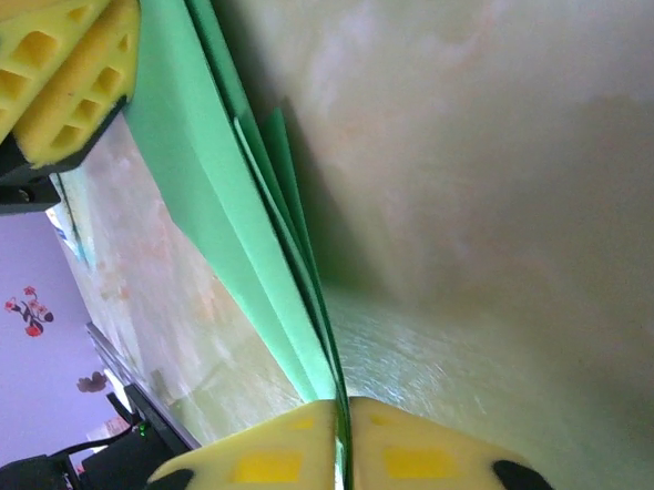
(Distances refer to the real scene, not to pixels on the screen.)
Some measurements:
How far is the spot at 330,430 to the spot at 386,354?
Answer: 2.4 cm
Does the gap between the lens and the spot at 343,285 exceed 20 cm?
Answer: No
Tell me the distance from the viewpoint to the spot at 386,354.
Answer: 9.5 cm
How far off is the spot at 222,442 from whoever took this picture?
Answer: 7.2 cm
